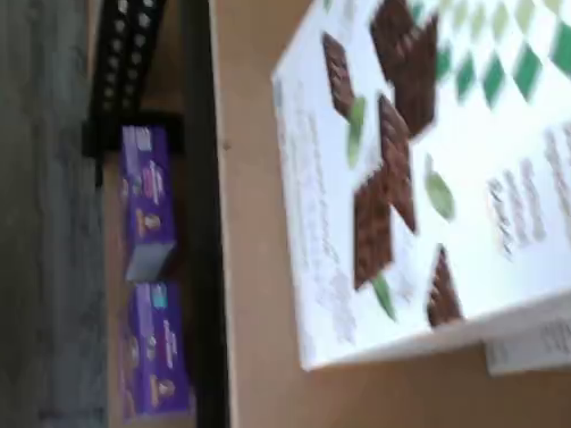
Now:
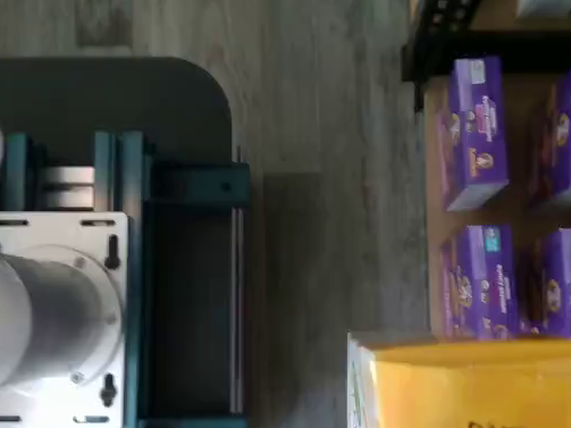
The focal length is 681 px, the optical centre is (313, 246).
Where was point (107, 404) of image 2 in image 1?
out of view
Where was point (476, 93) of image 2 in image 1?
[142, 158]
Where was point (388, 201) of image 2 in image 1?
[66, 275]
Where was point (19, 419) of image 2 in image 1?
out of view
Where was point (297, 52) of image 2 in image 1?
out of view
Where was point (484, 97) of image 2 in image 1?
[150, 161]
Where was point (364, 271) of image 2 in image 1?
[37, 350]
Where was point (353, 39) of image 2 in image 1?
[30, 112]
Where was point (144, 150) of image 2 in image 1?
out of view
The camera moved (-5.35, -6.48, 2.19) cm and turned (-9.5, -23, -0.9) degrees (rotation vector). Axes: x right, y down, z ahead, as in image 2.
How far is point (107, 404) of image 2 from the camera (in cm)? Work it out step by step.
Same point in image 1: out of view, so can't triangulate
Depth ≈ 60.3 cm
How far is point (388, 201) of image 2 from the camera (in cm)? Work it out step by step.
Same point in image 1: (66, 275)
Lens distortion: small
Corrected for the turn = (66, 275) rotated by (9.5, 23, 0.9) degrees = (350, 160)
Parallax in y = 160 - 201 = -41 px
Pixels from centre = 160 - 246 = -86 px
Depth = (focal length × move down - pixels from centre × move ahead) / parallax = (681 × (-6.48) - (-86) × 2.19) / (-41) = (-4412.88 - (-188.34)) / (-41) = -4224.54 / (-41) = 103.0 cm
